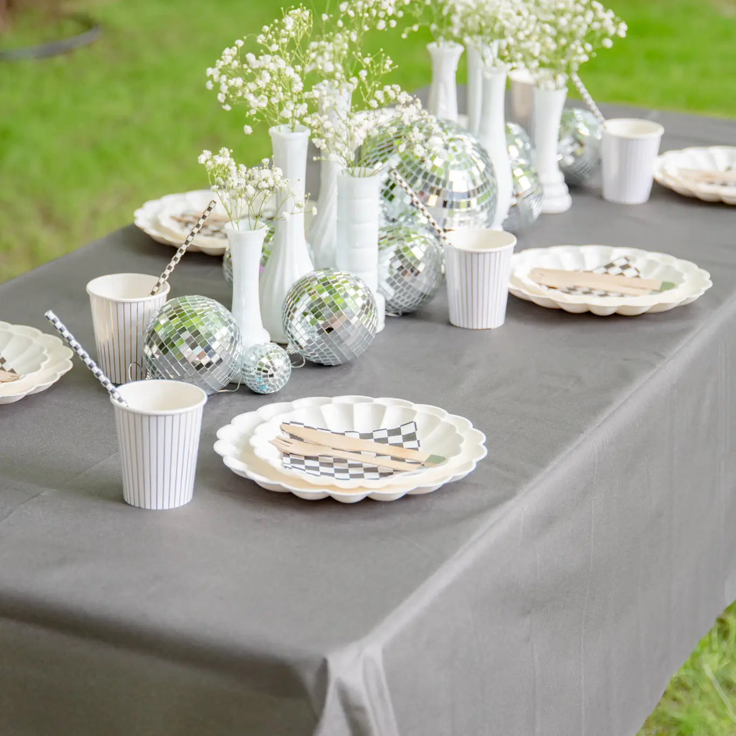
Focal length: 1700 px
Tell me how long the tall white vase seen at (286, 230) is, end to end.
Answer:
About 0.22 m, I think.
what length is the black and white checkered napkin seen at (350, 465)
Answer:
It comes to about 0.12 m.
Between the large mirrored disco ball seen at (436, 174) and the white scalloped paper plate seen at (308, 491), who has larger size in reality?
Answer:
The white scalloped paper plate, I'd say.
Next, the distance between the white scalloped paper plate seen at (308, 491) and the tall white vase seen at (286, 230).
Answer:
Around 0.38 m.
Give the depth of the large mirrored disco ball seen at (436, 174) relative to the camera.
Answer:
The camera is 1.91 m from the large mirrored disco ball seen at (436, 174).
